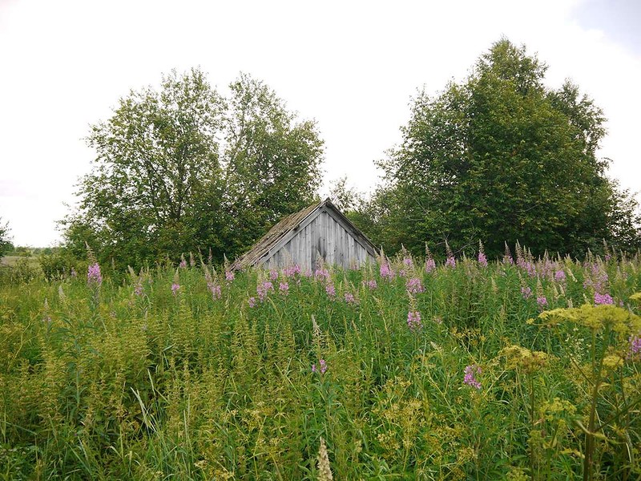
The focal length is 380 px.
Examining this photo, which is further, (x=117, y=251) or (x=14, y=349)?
(x=117, y=251)

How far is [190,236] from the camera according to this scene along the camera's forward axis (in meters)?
24.1

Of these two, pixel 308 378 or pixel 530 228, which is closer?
pixel 308 378

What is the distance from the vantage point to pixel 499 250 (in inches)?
997

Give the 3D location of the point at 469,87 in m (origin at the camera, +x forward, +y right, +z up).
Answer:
(25.31, 9.87, 10.09)

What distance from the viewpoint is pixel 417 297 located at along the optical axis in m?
5.42

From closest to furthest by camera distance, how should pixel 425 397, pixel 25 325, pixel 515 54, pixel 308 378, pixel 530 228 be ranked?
pixel 425 397 < pixel 308 378 < pixel 25 325 < pixel 530 228 < pixel 515 54

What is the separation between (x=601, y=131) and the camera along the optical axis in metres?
31.3

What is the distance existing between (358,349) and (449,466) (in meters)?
1.54

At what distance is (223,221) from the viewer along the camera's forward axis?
84.5 ft

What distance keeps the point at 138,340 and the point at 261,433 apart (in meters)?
1.83

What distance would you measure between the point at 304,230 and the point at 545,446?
1531 centimetres

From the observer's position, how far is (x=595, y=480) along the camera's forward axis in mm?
2166

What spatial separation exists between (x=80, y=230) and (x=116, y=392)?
2559cm

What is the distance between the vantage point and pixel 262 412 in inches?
102

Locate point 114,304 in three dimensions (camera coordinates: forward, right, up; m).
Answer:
(6.55, -3.51, -1.09)

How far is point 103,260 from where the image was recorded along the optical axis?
24.9 metres

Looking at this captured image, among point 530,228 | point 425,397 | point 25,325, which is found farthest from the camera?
point 530,228

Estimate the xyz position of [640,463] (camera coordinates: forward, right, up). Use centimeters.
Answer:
(228, 191, -133)

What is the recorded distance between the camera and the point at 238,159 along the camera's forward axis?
1142 inches

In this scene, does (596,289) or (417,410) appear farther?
(596,289)

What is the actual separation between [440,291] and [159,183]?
2482 centimetres

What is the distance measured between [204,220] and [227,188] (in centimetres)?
272
